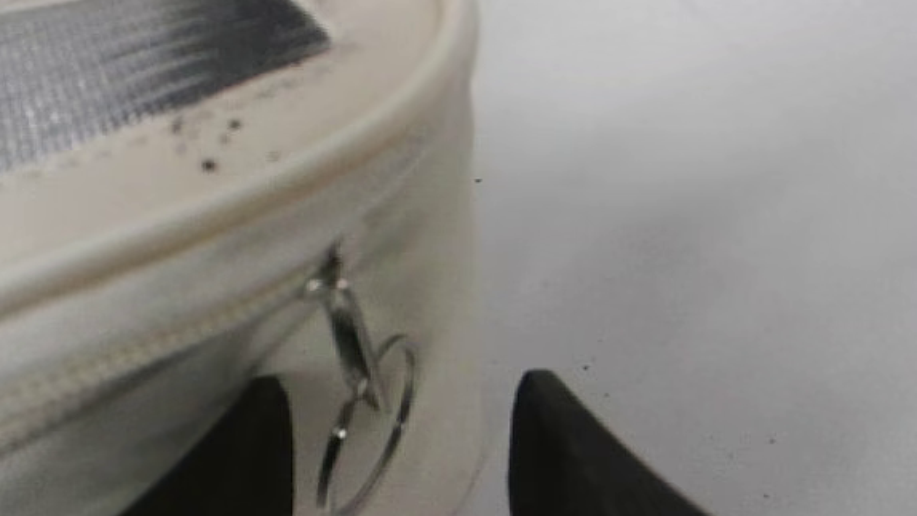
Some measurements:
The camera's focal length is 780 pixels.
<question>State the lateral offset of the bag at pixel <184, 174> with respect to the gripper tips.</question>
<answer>Left by 2.1 cm</answer>
